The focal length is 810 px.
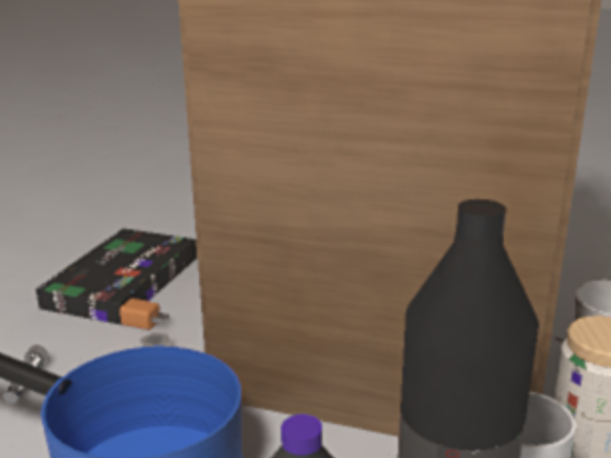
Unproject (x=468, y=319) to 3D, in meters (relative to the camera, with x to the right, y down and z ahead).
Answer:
(0.102, 0.057, 0.500)

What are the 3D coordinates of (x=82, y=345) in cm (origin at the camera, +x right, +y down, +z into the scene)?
(-26.5, 13.9, 95.0)

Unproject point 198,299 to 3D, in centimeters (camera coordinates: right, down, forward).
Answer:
(-14.1, 9.3, 105.4)

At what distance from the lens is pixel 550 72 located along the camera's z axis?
0.61 meters

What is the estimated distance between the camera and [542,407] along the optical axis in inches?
26.62

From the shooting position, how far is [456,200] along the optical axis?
67.5cm

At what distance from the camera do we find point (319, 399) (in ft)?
2.63

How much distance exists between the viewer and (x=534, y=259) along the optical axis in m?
0.67

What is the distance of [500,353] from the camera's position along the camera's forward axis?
50.0cm

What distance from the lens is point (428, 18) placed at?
62.8 cm

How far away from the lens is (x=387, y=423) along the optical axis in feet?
2.57

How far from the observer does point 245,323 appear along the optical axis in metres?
0.80

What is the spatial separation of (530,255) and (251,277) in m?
0.26
